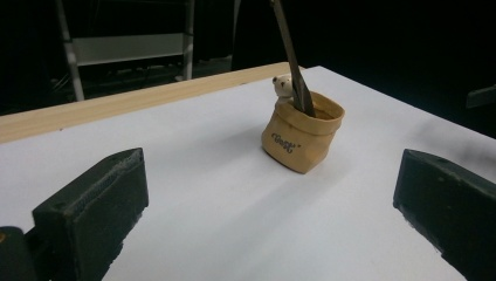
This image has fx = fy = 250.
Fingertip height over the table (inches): 5.2
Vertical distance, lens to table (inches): 8.0
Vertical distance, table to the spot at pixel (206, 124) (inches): 0.0
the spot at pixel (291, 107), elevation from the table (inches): 3.0
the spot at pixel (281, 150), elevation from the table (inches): 0.9
